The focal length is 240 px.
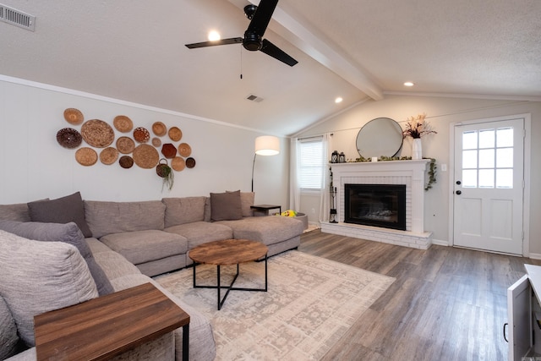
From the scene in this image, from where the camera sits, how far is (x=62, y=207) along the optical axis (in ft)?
8.68

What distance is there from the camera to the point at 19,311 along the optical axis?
0.91 metres

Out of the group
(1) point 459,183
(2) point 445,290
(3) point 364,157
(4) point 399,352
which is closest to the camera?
(4) point 399,352

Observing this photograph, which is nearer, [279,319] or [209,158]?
[279,319]

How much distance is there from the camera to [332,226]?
201 inches

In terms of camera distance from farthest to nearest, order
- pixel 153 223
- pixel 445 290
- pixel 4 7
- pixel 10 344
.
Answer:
pixel 153 223
pixel 445 290
pixel 4 7
pixel 10 344

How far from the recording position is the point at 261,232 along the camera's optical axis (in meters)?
3.29

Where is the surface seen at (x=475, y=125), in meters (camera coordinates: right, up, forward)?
(3.37, 0.90, 3.90)

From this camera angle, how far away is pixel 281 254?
143 inches

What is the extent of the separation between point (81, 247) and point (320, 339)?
66.8 inches

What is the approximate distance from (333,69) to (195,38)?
1.87 m

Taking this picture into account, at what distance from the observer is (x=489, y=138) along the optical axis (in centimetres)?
381

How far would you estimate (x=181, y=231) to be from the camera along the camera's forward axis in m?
3.27

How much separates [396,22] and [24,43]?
11.9 ft

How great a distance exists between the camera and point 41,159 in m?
2.93

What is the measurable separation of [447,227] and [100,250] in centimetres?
513

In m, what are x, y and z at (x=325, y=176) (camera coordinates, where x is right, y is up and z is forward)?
(1.29, 0.10, 5.63)

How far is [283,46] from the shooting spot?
312cm

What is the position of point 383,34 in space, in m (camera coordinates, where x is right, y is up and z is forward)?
(1.20, 1.56, 2.53)

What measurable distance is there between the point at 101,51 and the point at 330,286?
3.60m

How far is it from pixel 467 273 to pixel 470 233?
1.34 meters

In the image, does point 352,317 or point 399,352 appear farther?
point 352,317

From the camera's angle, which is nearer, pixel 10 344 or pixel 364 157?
pixel 10 344
